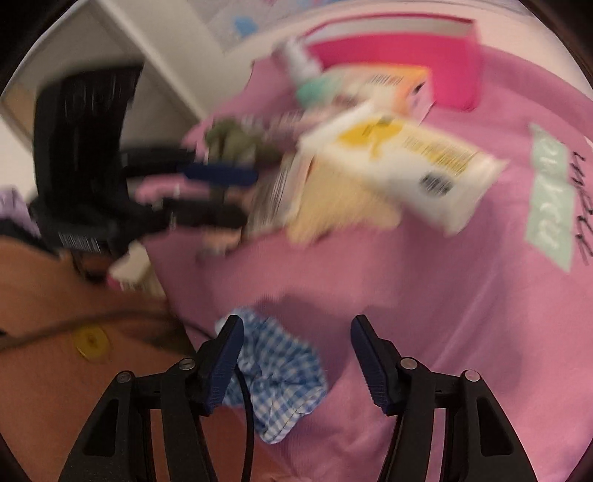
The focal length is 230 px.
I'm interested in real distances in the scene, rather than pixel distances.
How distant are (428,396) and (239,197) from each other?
20.1 cm

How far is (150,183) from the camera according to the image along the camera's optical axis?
418 mm

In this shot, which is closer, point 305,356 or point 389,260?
point 305,356

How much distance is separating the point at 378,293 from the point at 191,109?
1582 mm

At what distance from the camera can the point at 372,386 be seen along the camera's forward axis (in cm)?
7.9

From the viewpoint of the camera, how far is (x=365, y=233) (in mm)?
150

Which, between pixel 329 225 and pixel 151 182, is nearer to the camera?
pixel 329 225

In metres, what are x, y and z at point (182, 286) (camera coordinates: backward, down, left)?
(-0.206, 0.025, 0.115)

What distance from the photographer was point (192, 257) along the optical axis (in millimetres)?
220

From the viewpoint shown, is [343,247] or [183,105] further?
[183,105]

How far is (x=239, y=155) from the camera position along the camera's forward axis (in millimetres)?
202

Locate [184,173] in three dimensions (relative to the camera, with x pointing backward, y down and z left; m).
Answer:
(-0.142, -0.063, 0.082)

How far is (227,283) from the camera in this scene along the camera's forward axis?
0.182 metres

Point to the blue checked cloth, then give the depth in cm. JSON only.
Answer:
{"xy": [276, 375], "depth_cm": 10.4}

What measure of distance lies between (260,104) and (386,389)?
1.541ft

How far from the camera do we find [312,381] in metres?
0.098

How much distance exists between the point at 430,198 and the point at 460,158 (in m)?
0.045

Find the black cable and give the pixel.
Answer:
(247, 408)

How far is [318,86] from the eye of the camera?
186 millimetres
